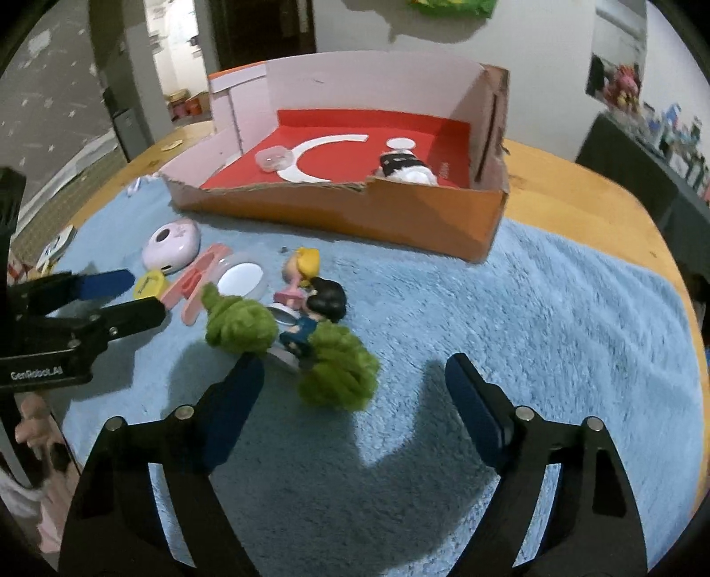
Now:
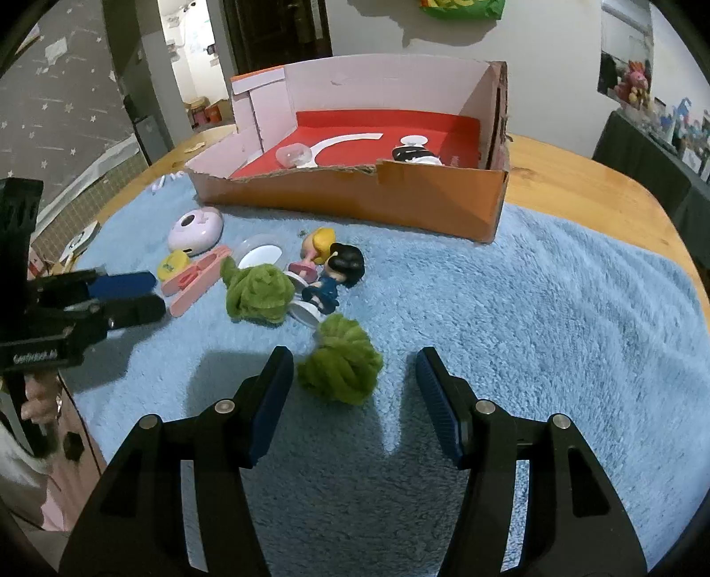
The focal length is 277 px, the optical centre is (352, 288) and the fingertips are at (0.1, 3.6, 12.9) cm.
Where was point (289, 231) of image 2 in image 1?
[270, 247]
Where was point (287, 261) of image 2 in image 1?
[269, 282]
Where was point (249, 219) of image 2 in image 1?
[227, 231]
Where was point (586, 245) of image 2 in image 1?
[578, 262]
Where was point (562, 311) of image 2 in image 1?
[554, 336]
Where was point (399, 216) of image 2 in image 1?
[387, 233]
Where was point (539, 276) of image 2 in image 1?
[532, 299]
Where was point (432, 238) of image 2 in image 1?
[423, 258]
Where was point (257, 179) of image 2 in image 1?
[235, 192]
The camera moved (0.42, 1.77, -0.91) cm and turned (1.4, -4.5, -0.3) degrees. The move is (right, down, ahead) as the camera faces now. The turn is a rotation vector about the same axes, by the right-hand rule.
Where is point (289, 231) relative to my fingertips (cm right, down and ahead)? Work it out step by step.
Match in image 1: (270, 247)
Lens distortion: small
Without the rotation = (270, 247) rotated by (-1.4, 4.5, 0.3) degrees = (294, 254)
Disparity in y = 254 − 231 = 23 px
Pixels from centre = 254 − 288 = -34 px
Depth = (focal length × move down − pixels from centre × move ahead) ÷ disparity = (277 × 1.77 − (-34) × (-0.91)) ÷ 23 = (490.29 − 30.94) ÷ 23 = 459.35 ÷ 23 = 20.0 cm
Right of the camera ≈ -4.7 cm
Down from the camera ≈ -4.3 cm
Offset = (right, down, depth) − fingertips = (-4.7, -4.3, 20.0) − (0.1, 3.6, 12.9) = (-4.8, -7.9, 7.1) cm
If I closed now, would that point be between the fingertips? no
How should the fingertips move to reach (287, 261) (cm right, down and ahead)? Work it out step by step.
Match in image 1: (269, 282)
Lens distortion: small
Without the rotation = (269, 282) rotated by (-1.4, 4.5, 0.3) degrees = (292, 288)
Disparity in y = 288 − 261 = 27 px
Pixels from centre = 288 − 288 = 0 px
Depth = (focal length × move down − pixels from centre × move ahead) ÷ disparity = (277 × 1.77 − 0 × (-0.91)) ÷ 27 = (490.29 − 0) ÷ 27 = 490.29 ÷ 27 = 18.2 cm
Right of the camera = (x − centre x) × depth ÷ focal length = (287 − 352) × 18.2 ÷ 277 = -4.3 cm
Down from the camera = (y − centre y) × depth ÷ focal length = (261 − 288) × 18.2 ÷ 277 = -1.8 cm
Offset = (right, down, depth) − fingertips = (-4.3, -1.8, 18.2) − (0.1, 3.6, 12.9) = (-4.4, -5.4, 5.3) cm
If I closed now, would that point be between the fingertips? no
